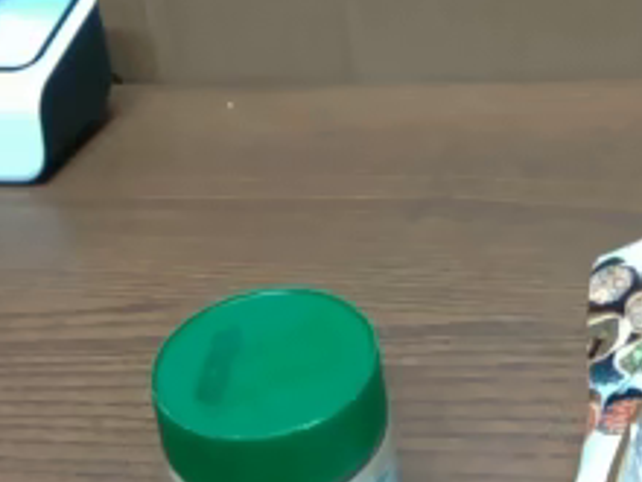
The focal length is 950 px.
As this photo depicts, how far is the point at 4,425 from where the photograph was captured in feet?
1.300

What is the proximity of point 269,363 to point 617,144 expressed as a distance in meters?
0.328

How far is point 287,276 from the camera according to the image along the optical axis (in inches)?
18.18

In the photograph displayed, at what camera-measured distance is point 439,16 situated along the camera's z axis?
611 mm

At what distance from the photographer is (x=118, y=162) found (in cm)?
58.7

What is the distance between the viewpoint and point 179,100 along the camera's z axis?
0.657 m

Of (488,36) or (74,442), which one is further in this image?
(488,36)

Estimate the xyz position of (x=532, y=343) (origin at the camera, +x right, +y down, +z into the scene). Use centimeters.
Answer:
(8.8, 4.1, 39.8)

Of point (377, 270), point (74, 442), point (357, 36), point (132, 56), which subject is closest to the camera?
point (74, 442)

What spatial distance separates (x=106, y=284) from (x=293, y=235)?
96mm

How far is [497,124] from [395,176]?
0.086 meters

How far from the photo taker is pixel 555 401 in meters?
0.369

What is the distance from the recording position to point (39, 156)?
1.845ft

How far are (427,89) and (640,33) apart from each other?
141mm

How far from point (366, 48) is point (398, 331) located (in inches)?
11.01

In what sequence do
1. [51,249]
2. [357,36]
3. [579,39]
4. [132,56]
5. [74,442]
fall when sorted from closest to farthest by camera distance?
[74,442], [51,249], [579,39], [357,36], [132,56]

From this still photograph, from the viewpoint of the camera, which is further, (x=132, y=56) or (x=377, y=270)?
(x=132, y=56)

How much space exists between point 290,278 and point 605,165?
18.7 cm

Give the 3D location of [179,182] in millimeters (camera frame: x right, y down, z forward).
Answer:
(-82, -35, 554)

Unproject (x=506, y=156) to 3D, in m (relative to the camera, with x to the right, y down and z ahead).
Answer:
(0.106, -0.049, 0.535)

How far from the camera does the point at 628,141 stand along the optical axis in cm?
53.1

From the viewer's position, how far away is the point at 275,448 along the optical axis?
0.833 ft

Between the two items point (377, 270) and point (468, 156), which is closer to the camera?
point (377, 270)
